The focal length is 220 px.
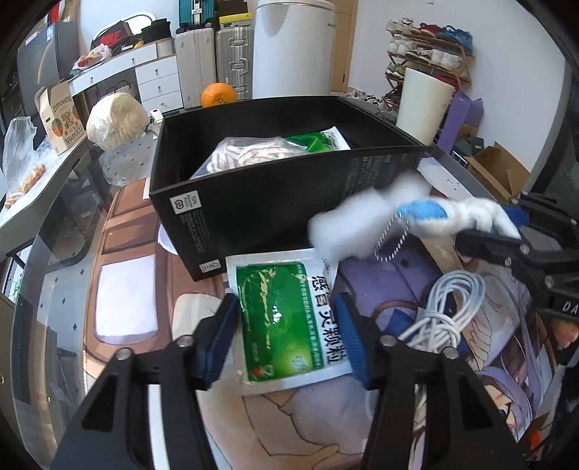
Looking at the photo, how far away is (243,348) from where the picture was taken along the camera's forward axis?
0.355 feet

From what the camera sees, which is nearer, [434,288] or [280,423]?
[280,423]

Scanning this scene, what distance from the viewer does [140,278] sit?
13.4cm

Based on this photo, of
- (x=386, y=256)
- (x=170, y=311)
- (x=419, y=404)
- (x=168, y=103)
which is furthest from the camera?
(x=168, y=103)

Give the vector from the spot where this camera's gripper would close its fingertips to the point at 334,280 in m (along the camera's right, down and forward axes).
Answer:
(0.028, -0.010, 0.003)

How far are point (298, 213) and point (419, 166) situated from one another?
236mm

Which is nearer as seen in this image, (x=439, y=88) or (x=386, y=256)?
(x=386, y=256)

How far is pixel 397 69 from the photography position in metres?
1.179

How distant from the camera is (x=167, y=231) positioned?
0.098 metres

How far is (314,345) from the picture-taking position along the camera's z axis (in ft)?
0.360

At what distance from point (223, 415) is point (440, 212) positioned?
15.2 centimetres

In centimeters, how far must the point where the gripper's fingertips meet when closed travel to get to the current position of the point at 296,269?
1.8

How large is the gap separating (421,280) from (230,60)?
1.863m

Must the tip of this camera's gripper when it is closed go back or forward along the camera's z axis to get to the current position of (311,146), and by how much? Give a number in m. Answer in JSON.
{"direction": "forward", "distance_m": 0.040}

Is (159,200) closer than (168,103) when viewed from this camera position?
Yes

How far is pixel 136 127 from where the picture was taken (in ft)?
0.932

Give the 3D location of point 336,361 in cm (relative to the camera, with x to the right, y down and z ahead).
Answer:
(2.6, 6.6, 10.6)

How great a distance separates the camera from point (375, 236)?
0.121 metres

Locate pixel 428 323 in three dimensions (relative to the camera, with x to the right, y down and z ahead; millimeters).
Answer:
(82, 48, 105)

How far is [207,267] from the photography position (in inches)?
5.16

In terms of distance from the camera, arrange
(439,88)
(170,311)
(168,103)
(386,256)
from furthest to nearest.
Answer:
1. (168,103)
2. (439,88)
3. (386,256)
4. (170,311)

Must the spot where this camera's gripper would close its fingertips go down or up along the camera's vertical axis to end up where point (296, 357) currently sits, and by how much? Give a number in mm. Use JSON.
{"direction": "down", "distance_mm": 28}

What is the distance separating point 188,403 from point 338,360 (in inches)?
3.33

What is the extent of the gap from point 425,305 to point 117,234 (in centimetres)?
25.8

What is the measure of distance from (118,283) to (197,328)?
0.099m

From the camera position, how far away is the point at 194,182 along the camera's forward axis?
86 millimetres

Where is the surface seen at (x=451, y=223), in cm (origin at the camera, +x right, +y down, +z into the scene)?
(8.3, -0.8, 9.1)
